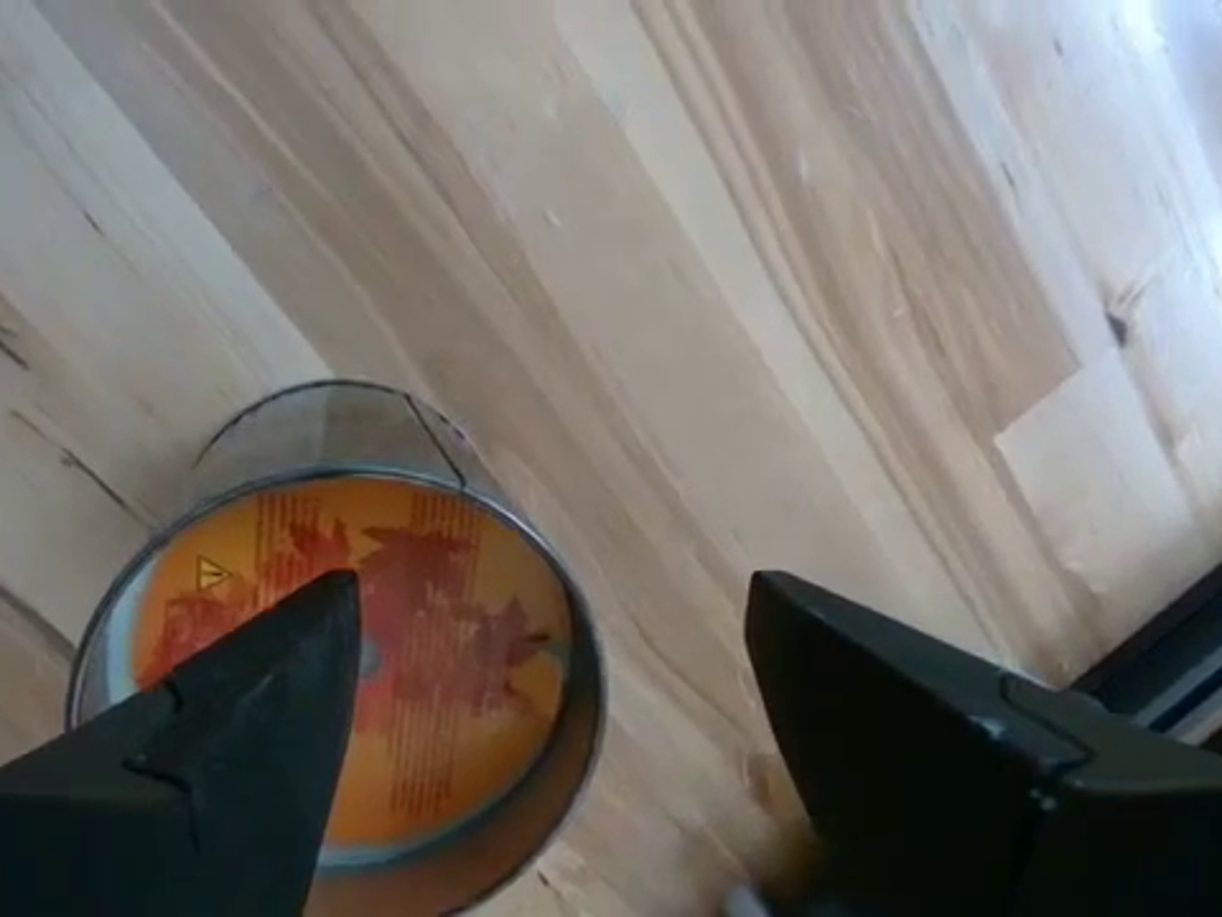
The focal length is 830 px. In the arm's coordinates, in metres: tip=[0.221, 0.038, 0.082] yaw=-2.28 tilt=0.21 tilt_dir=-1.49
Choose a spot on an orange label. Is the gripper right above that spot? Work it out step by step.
Orange label: pixel (426, 668)
Where the gripper would land: (542, 552)
Error right in the picture ≈ -0.017 m
Error up in the picture ≈ -0.020 m
Picture right, in the arm's axes = (cos(yaw), sin(yaw)) = (cos(-2.28), sin(-2.28)) = (-0.651, -0.759)
Picture up, in the arm's axes = (-sin(yaw), cos(yaw)) = (0.759, -0.651)
Move = error right × picture right + error up × picture up = -0.017 × (-0.651, -0.759) + (-0.020) × (0.759, -0.651) = (-0.004, 0.026) m
Goal = tip + move = (0.221, 0.038) + (-0.004, 0.026) = (0.217, 0.064) m
Length of the move = √((-0.004)² + 0.026²) = 0.026 m
Lined up (within 0.02 m)? 0.026 ≥ 0.02, so no
